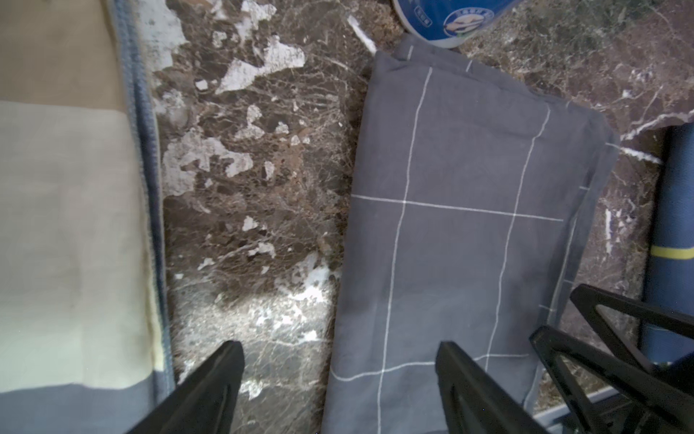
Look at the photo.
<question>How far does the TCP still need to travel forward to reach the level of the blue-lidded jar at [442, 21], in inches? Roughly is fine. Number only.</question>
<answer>4</answer>
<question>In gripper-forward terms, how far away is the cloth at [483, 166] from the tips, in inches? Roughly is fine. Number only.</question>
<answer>3</answer>
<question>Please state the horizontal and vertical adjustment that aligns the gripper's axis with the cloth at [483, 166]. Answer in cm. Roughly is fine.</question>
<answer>right: 8 / up: 5</answer>
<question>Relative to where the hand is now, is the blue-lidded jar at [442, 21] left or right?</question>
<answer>right</answer>
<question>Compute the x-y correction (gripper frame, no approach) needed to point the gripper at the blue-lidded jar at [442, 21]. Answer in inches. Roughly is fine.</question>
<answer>right: 2 / up: 5</answer>
